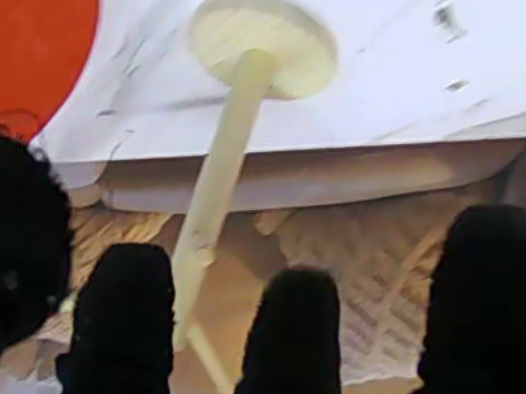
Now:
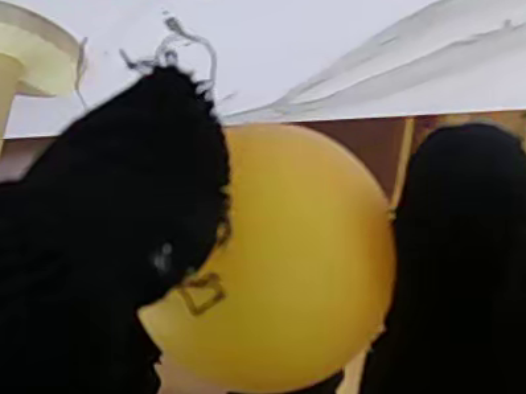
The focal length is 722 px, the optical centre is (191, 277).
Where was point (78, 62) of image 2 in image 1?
[333, 59]
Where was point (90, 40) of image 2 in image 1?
[350, 36]
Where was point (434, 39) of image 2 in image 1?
out of view
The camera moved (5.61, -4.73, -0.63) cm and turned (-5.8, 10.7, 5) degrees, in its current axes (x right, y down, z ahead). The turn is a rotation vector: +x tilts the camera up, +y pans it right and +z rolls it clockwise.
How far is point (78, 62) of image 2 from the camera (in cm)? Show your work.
Match in image 1: (333, 59)
Lens distortion: small
With the camera's turn undone = (333, 59) rotated by (5.8, -10.7, -5) degrees = (176, -25)
Shift in x = 176 − 78 = 98 px
Pixels from centre = 176 − 191 = -15 px
Depth = (focal length × move right − pixels from centre × move ahead) / shift = (722 × 5.61 − (-15) × (-0.63)) / 98 = (4050.42 − 9.45) / 98 = 4040.97 / 98 = 41.2 cm
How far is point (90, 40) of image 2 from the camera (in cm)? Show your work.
Match in image 1: (350, 36)
Lens distortion: small
With the camera's turn undone = (350, 36) rotated by (5.8, -10.7, -5) degrees = (191, -50)
Shift in x = 191 − 90 = 101 px
Pixels from centre = 191 − 191 = 0 px
Depth = (focal length × move right − pixels from centre × move ahead) / shift = (722 × 5.61 − 0 × (-0.63)) / 101 = (4050.42 − 0) / 101 = 4050.42 / 101 = 40.1 cm
